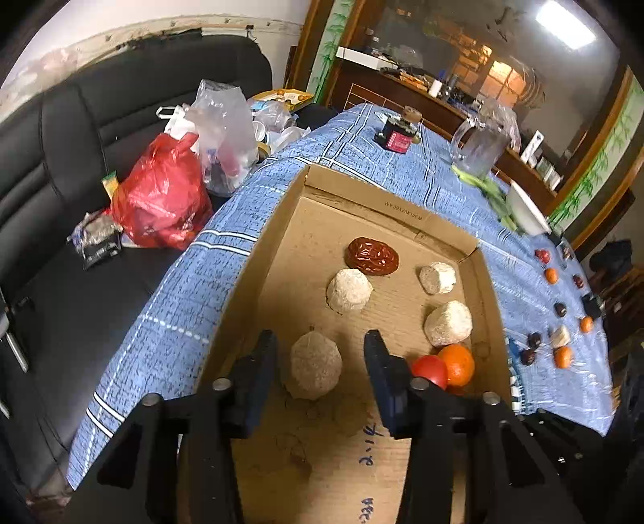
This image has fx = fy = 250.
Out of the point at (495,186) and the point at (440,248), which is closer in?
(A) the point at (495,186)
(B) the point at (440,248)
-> B
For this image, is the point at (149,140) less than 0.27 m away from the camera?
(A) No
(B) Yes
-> A
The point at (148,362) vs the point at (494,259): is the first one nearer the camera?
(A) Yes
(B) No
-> A
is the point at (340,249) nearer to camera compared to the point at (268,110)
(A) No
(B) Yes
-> B
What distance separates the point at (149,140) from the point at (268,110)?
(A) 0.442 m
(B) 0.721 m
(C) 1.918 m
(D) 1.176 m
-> A
